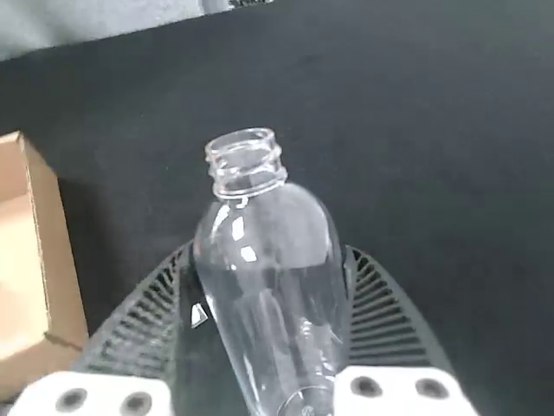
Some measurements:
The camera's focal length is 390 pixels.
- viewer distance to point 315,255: 11.4 cm
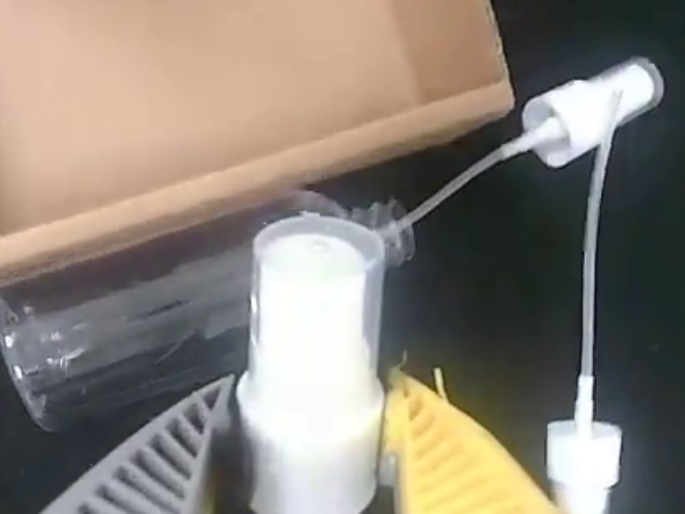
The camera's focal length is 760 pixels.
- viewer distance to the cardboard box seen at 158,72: 26.9 cm
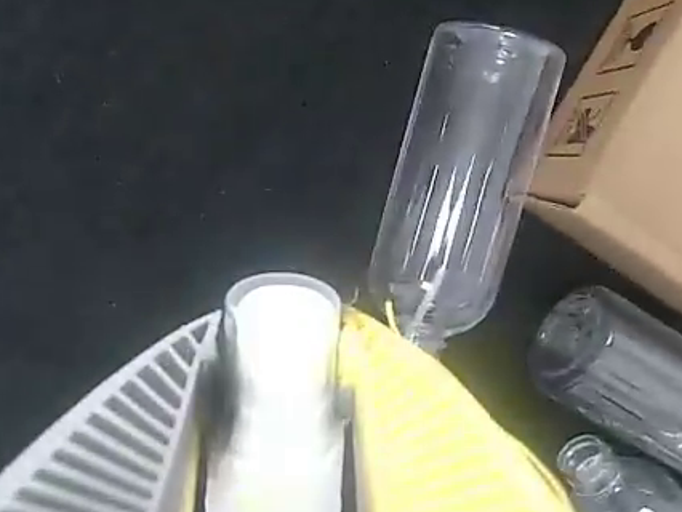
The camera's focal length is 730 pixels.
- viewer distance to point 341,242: 25.8 cm
